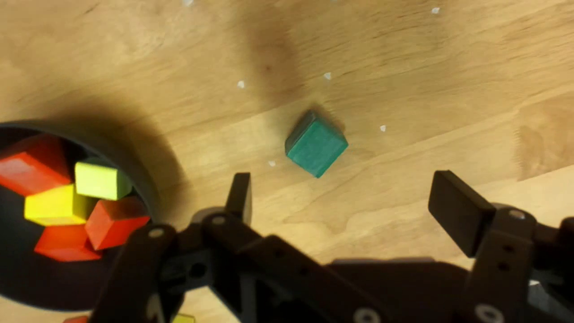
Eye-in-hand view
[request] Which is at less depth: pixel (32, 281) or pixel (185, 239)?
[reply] pixel (185, 239)
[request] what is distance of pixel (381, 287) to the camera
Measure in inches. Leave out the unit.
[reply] 3.3
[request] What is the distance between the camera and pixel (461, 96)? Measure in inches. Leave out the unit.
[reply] 11.3
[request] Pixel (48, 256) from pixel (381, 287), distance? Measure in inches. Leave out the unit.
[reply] 12.6
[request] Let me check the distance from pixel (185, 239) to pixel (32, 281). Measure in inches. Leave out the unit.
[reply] 10.9
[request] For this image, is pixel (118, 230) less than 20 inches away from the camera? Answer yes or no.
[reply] yes
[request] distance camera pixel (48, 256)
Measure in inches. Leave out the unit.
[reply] 11.5
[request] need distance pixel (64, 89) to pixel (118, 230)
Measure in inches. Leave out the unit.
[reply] 5.0
